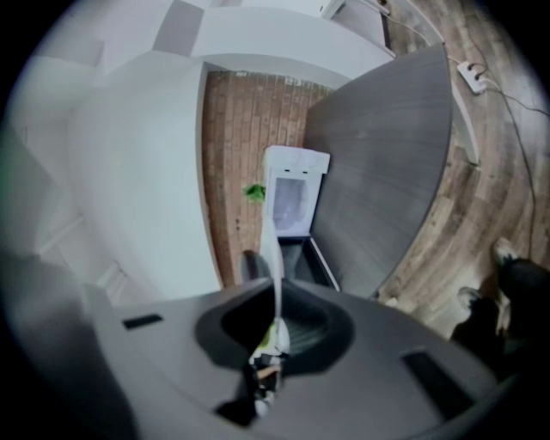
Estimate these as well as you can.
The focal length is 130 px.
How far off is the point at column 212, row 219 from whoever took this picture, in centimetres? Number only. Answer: 96.9
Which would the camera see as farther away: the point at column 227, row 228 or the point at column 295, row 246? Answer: point at column 227, row 228
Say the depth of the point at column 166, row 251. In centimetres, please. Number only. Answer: 89.4
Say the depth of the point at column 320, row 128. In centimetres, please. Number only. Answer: 54.7
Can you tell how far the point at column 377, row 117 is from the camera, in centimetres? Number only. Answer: 24.2
